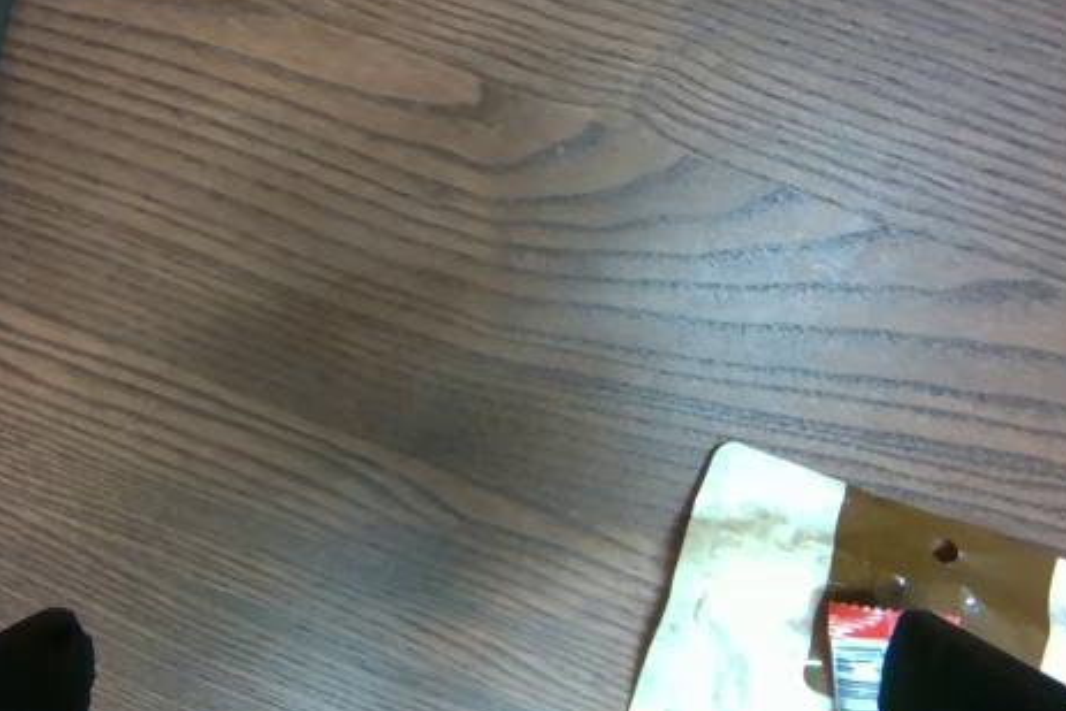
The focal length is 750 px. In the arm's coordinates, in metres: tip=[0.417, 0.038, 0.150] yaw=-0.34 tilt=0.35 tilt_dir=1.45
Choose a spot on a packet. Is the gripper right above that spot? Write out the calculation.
Packet: at (797, 546)
Spot straight below the gripper: (511, 438)
Gap right in the picture ~ 0.094 m
Gap up in the picture ~ -0.032 m
Picture right, in the arm's axes = (cos(yaw), sin(yaw)) = (cos(-0.34), sin(-0.34)) = (0.943, -0.333)
Picture up, in the arm's axes = (-sin(yaw), cos(yaw)) = (0.333, 0.943)
Move = gap right * picture right + gap up * picture up = 0.094 * (0.943, -0.333) + (-0.032) * (0.333, 0.943) = (0.078, -0.061) m
Goal = tip + move = (0.417, 0.038) + (0.078, -0.061) = (0.495, -0.023) m
Length of the move = sqrt(0.078**2 + (-0.061)**2) = 0.099 m
Lined up (within 0.02 m)? 0.099 >= 0.02, so no
